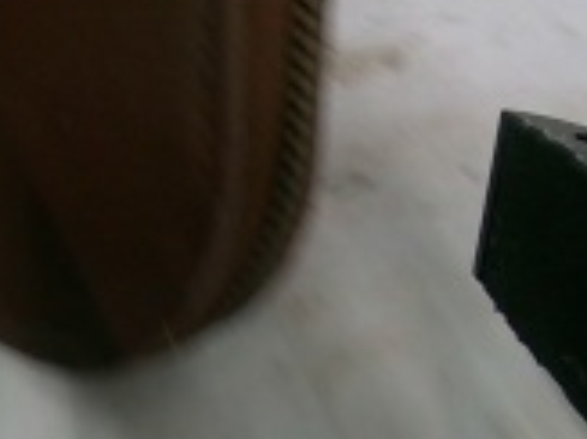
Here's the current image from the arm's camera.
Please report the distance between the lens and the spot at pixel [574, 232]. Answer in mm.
91
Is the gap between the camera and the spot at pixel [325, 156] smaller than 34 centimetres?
yes
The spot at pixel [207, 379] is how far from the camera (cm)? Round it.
13
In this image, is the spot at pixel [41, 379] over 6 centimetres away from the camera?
yes
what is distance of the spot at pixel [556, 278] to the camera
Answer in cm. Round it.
9
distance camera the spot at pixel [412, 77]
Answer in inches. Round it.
6
